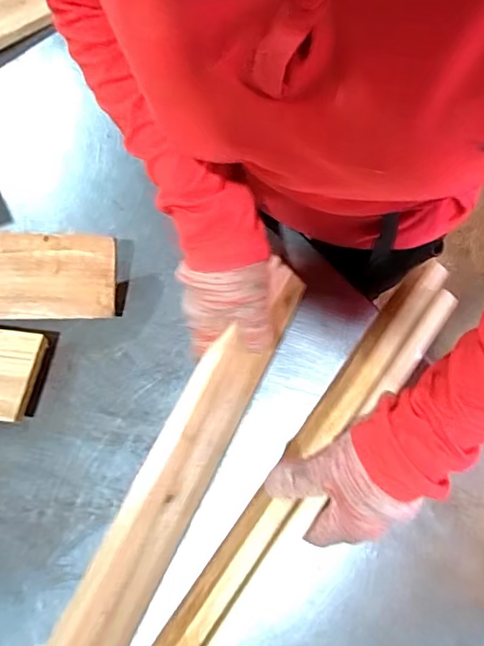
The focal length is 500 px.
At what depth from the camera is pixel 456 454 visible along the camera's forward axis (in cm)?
33.8

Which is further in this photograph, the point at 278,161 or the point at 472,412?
the point at 472,412

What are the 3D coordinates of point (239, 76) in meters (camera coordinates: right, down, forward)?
(0.000, -0.104, 0.202)

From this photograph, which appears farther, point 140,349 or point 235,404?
point 140,349

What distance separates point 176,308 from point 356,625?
32.9 cm

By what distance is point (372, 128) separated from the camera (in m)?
0.193

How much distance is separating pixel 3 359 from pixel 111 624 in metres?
0.240

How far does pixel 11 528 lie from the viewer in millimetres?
508

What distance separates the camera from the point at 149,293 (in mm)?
538

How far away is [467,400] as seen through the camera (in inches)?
12.77

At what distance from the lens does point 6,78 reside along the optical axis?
0.607 meters

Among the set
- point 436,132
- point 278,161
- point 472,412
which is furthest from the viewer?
point 472,412

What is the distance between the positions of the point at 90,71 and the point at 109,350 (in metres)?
0.269

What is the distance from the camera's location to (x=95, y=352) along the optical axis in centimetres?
53.2

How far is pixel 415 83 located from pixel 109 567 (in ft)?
1.286

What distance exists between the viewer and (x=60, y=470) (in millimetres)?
514

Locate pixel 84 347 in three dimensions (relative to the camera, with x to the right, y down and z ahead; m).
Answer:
(-0.151, 0.019, 0.535)

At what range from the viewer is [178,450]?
430 mm

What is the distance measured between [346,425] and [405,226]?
0.601 feet

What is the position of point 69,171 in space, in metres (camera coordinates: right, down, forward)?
(-0.189, -0.176, 0.584)

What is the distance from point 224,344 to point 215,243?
0.089 m

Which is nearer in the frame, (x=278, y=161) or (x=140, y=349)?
(x=278, y=161)

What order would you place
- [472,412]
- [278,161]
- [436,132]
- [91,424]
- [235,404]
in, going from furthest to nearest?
[91,424] > [235,404] > [472,412] > [278,161] > [436,132]
